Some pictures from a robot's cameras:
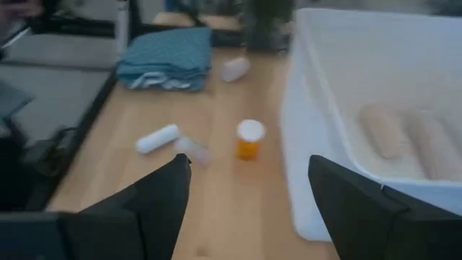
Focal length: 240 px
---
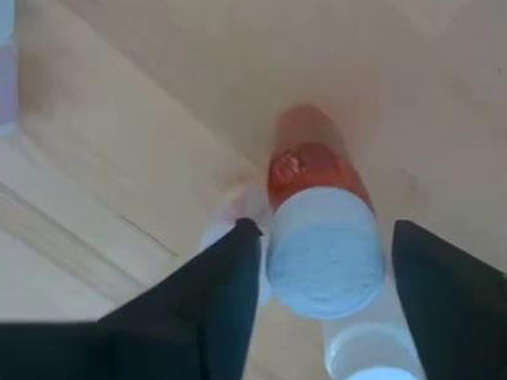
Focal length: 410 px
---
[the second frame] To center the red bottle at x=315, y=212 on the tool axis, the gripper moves 3 mm left and 6 mm up.
